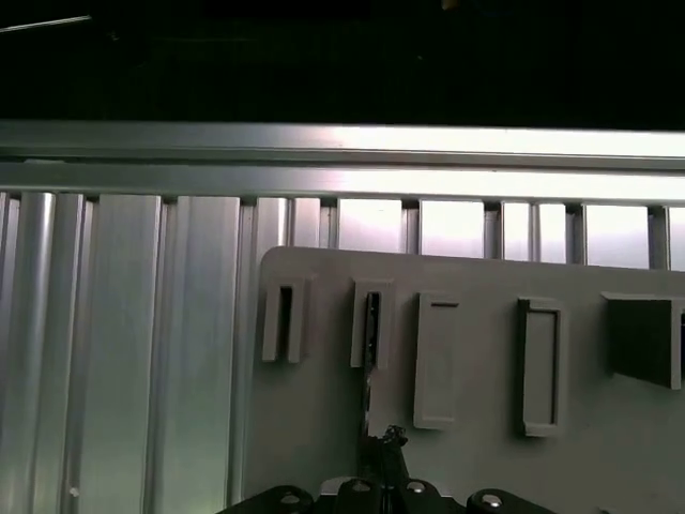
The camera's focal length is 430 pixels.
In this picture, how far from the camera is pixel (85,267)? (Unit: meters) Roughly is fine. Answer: Close to 0.20 meters.
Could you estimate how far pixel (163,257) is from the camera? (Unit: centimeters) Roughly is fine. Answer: 20 centimeters, roughly.
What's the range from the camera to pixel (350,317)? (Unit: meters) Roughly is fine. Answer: Looks like 0.19 meters.
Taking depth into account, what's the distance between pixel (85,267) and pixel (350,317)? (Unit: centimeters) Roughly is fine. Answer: Roughly 13 centimeters in a straight line.
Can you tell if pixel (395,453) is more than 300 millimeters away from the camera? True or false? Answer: False.
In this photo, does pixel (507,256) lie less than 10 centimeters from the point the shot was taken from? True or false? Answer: False.
